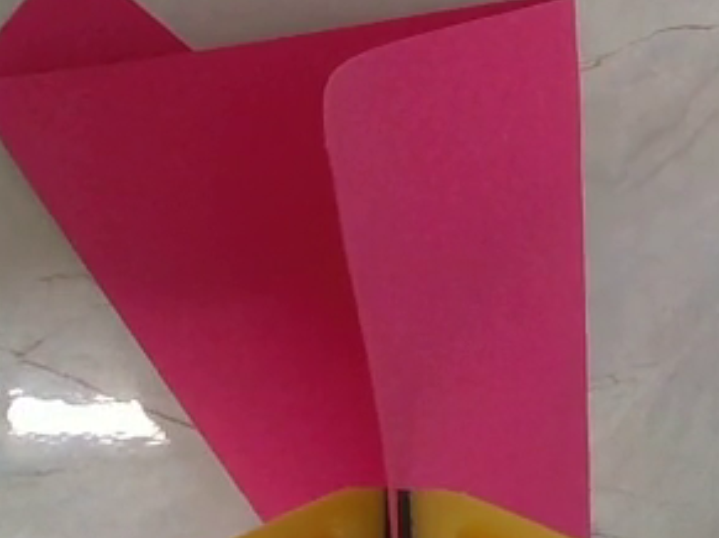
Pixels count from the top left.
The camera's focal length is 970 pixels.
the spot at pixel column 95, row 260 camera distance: 0.12 meters
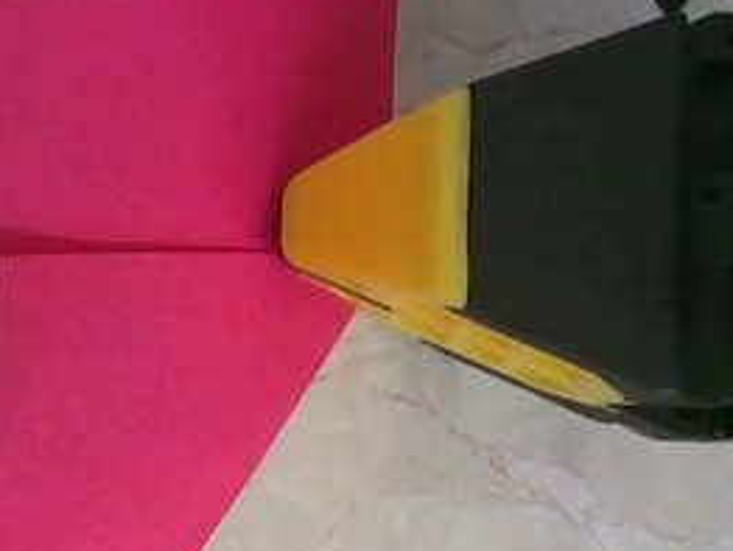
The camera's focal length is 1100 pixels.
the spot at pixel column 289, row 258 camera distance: 0.19 meters
